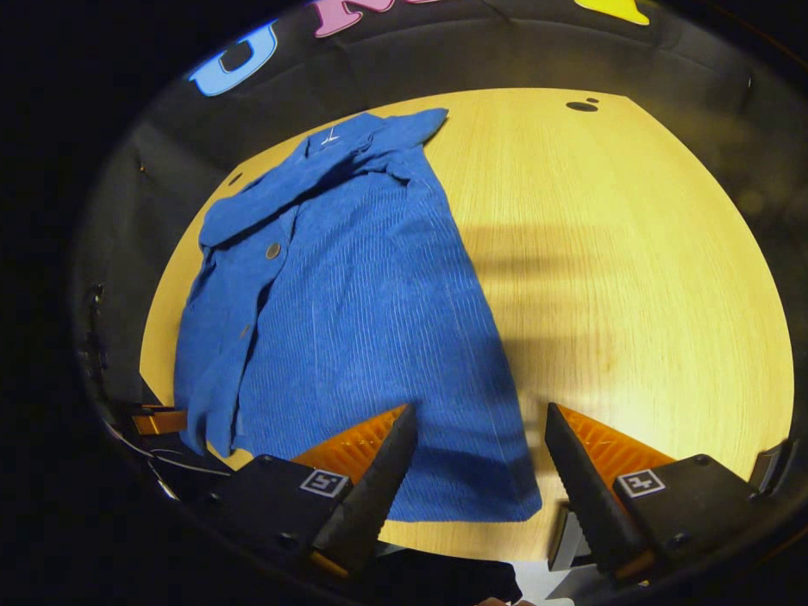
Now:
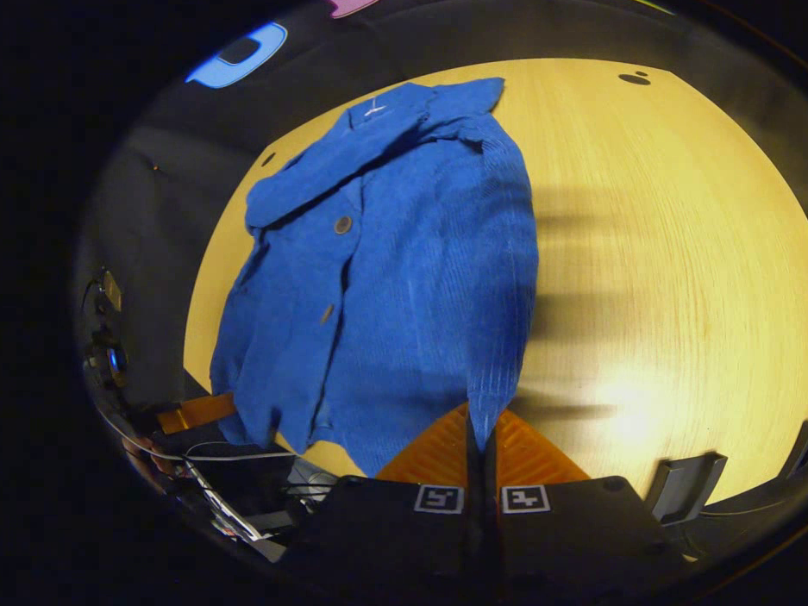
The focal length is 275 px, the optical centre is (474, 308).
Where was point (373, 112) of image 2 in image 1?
[328, 141]
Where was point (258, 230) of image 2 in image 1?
[208, 249]
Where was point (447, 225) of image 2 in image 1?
[354, 252]
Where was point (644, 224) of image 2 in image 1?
[546, 253]
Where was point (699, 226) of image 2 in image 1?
[613, 252]
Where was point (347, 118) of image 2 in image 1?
[306, 145]
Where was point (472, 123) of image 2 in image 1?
[400, 157]
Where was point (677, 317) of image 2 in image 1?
[573, 350]
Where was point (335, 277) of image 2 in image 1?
[254, 298]
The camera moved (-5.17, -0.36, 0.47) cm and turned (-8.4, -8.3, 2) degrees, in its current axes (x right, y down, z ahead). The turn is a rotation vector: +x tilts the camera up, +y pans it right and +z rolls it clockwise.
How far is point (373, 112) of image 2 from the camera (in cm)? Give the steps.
Match in image 1: (328, 141)
Lens distortion: too large to triangulate
Depth by eye ≈ 34.4 cm
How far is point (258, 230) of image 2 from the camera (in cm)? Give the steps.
Match in image 1: (208, 249)
Lens distortion: too large to triangulate
Depth by eye ≈ 28.2 cm
